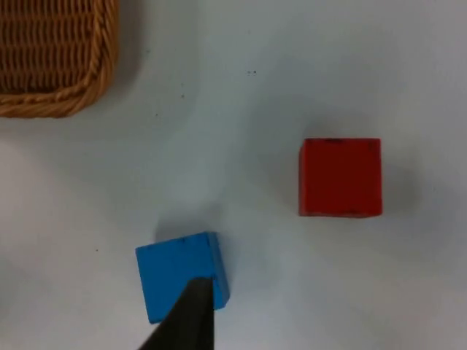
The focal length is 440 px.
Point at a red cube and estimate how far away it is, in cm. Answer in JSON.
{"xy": [341, 177], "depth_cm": 28.5}
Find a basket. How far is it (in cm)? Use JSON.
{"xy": [51, 65], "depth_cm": 34.8}
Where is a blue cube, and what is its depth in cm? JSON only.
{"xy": [179, 275], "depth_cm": 28.5}
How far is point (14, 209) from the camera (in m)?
0.349
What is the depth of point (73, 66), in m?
0.346
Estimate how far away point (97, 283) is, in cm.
33.7
